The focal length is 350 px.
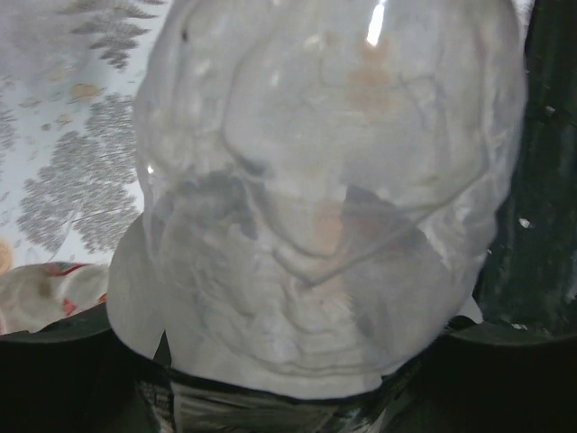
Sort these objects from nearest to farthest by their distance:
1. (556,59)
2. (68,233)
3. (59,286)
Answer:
(59,286) < (68,233) < (556,59)

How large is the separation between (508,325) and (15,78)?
1.371ft

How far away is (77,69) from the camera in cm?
26.9

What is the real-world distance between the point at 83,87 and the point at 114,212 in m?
0.101

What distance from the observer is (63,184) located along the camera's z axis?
0.859 ft

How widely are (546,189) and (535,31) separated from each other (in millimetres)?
129

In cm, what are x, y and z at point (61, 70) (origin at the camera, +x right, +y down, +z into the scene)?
(-16.9, -11.5, 26.9)

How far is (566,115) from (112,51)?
359mm

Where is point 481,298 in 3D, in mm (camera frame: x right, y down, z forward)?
(150, 59, 263)

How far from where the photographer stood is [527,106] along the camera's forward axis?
0.275 meters

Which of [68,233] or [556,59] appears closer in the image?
[68,233]

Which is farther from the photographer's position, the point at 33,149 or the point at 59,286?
the point at 33,149

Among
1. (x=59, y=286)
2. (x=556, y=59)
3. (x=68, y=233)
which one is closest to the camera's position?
(x=59, y=286)

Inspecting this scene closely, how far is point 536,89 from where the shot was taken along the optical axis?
10.89 inches

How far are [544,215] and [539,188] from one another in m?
0.021

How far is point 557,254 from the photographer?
0.869ft

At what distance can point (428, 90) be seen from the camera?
260 millimetres

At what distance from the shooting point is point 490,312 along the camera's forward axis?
0.262 metres

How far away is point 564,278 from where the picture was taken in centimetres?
26.3

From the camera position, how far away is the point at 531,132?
0.900 ft

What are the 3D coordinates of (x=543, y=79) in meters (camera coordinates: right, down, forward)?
(0.208, -0.111, 0.278)

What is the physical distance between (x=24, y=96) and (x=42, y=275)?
15.8 cm

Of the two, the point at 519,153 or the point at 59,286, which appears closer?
the point at 59,286
